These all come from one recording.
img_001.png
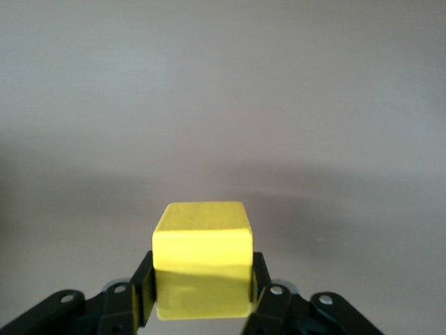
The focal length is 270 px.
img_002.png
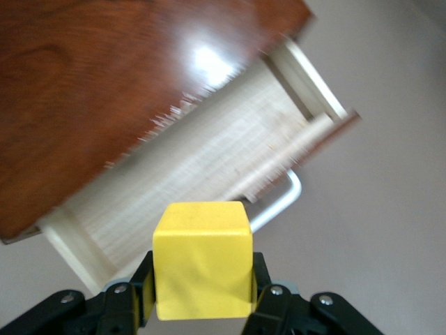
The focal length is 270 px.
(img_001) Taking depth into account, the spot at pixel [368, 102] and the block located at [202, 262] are 29 cm apart.
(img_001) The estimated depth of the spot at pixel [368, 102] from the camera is 32 cm.
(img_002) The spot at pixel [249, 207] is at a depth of 34 cm.
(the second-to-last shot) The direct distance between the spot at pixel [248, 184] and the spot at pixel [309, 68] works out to 16 cm.
